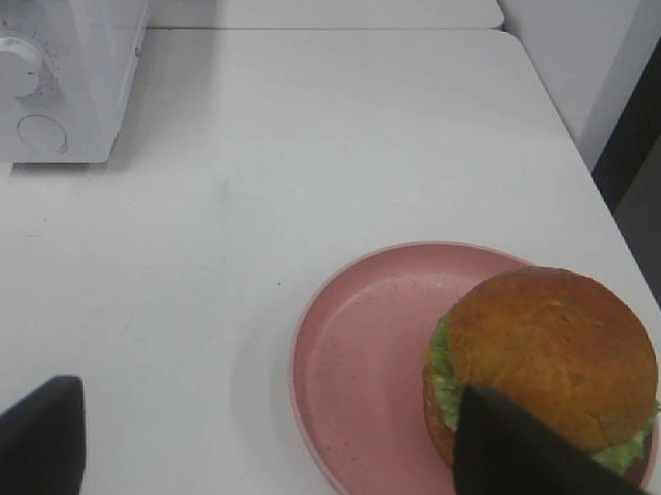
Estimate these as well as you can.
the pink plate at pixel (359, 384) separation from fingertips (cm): 27.9
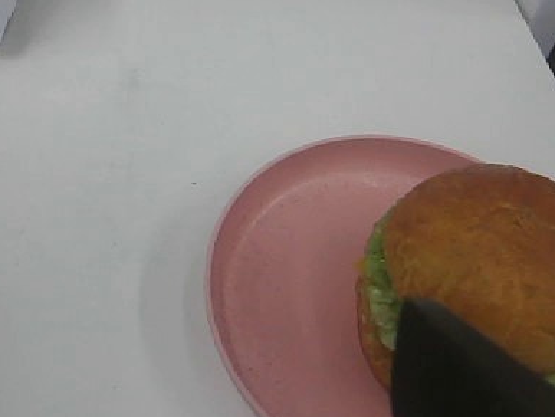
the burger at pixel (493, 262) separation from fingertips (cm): 22.0
